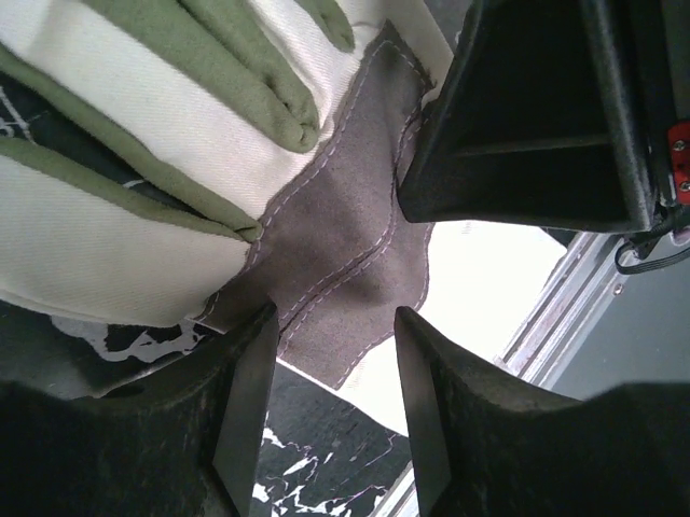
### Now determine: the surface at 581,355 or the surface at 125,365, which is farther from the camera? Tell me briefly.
The surface at 581,355, by depth.

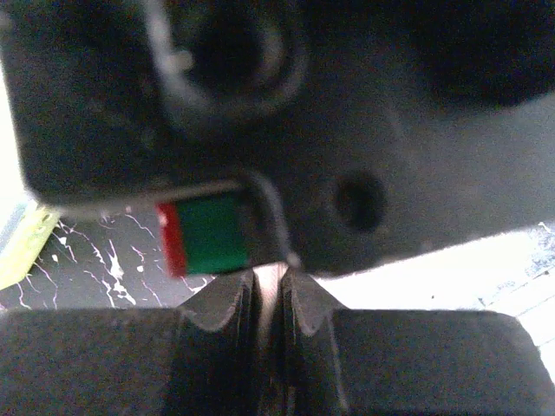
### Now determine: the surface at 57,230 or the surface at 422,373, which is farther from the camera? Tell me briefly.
The surface at 57,230, by depth.

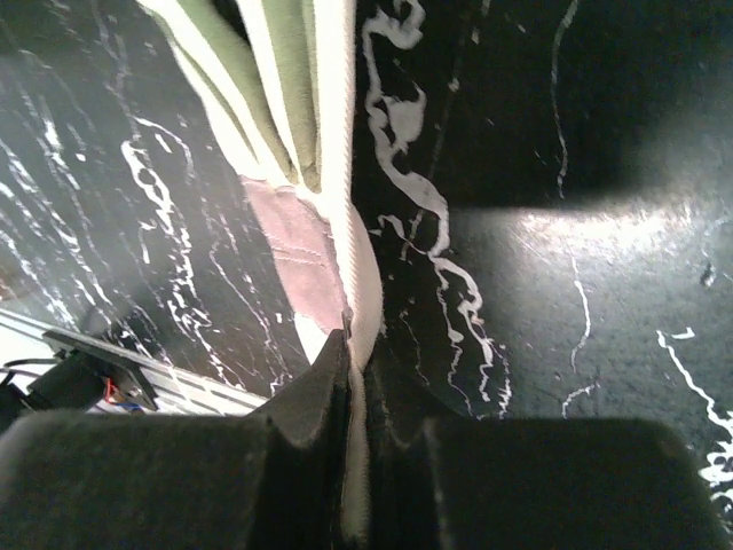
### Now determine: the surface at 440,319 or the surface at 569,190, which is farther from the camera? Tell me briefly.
The surface at 440,319, by depth.

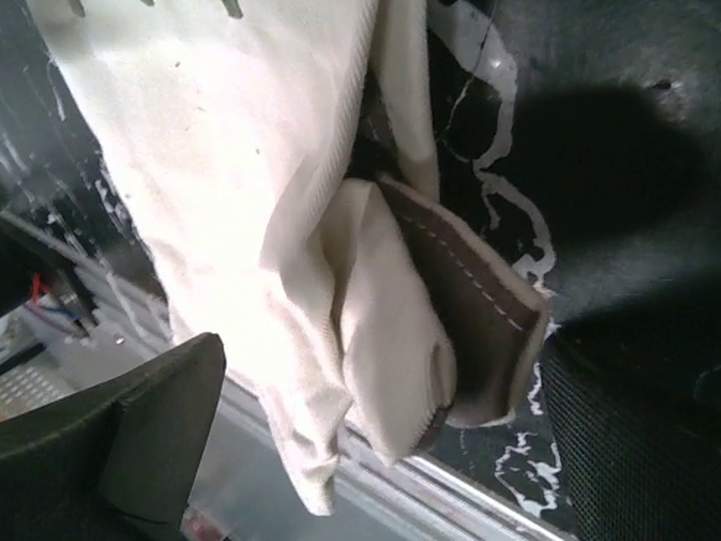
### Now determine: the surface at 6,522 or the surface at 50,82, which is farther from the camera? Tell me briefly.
The surface at 50,82, by depth.

